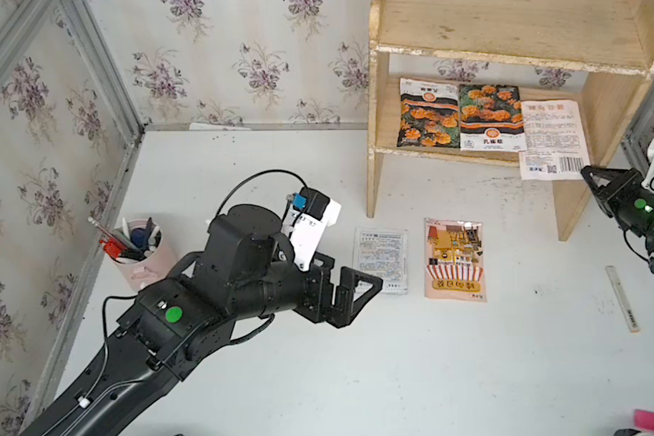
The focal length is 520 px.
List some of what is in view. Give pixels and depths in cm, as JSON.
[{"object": "pink storefront seed bag", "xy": [453, 251], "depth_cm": 101.1}]
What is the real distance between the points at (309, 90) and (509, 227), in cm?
53.4
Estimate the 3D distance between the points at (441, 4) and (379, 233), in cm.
45.3
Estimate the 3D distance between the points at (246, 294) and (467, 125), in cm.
54.2
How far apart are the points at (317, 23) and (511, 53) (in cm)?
48.3
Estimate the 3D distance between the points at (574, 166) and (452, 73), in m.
0.406
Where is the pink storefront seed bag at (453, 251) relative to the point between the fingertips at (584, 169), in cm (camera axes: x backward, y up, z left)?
-15.7, -15.6, 18.8
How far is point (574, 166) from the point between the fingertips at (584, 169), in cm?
1.7
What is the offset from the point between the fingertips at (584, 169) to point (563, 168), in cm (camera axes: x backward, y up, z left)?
-1.0, 0.2, 3.0
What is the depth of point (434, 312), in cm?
96.8
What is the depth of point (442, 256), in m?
1.011
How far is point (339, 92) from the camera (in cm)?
120.3
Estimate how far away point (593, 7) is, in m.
0.801
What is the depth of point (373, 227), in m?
1.047
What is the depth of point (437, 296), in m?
0.956
